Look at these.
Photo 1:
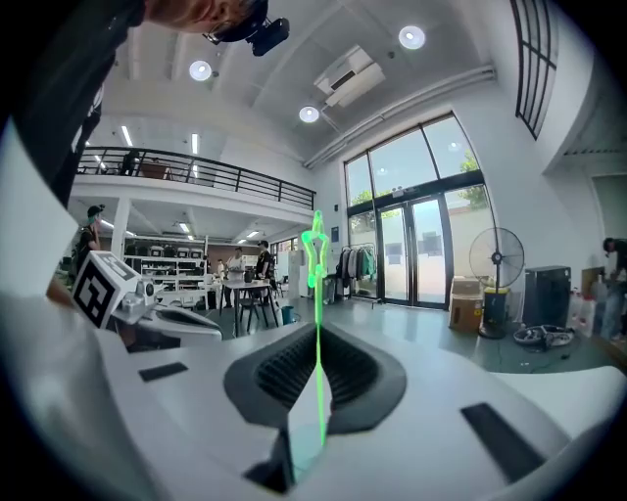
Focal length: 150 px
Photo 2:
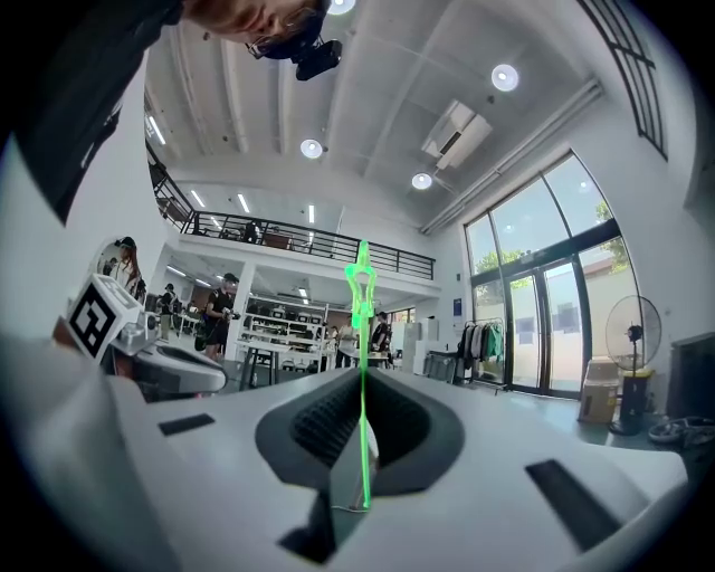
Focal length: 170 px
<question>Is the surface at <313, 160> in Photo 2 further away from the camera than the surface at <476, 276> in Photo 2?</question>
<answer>Yes.</answer>
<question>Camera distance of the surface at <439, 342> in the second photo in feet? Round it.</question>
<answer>15 ft.</answer>
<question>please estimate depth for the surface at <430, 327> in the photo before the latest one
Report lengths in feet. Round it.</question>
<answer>6 ft.</answer>
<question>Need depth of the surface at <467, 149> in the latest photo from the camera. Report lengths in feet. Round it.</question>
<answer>10 ft.</answer>
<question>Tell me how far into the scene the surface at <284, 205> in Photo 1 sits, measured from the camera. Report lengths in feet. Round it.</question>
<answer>14 ft.</answer>
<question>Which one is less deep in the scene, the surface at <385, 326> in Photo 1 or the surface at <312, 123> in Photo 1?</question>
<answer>The surface at <385, 326> in Photo 1.</answer>
